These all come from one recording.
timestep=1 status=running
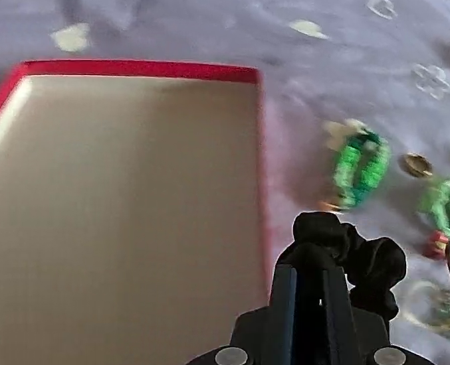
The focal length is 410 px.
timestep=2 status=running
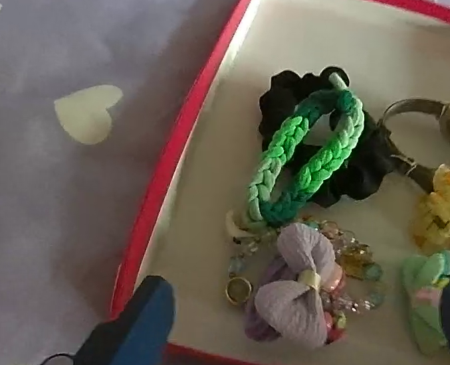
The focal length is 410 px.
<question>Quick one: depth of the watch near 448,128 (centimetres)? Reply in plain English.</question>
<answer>The depth is 21.9 cm.</answer>
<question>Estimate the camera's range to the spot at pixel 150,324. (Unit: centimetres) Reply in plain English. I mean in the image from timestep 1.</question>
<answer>20.6 cm.</answer>
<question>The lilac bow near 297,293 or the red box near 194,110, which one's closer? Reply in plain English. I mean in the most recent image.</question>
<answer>The lilac bow is the nearer one.</answer>
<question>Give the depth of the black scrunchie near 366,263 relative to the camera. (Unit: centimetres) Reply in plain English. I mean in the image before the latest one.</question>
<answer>Maybe 12.7 cm.</answer>
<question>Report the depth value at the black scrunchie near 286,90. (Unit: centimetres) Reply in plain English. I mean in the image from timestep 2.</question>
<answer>The camera is 21.2 cm from the black scrunchie near 286,90.</answer>
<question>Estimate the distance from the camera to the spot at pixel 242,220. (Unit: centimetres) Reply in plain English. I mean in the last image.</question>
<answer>I'd say 17.9 cm.</answer>
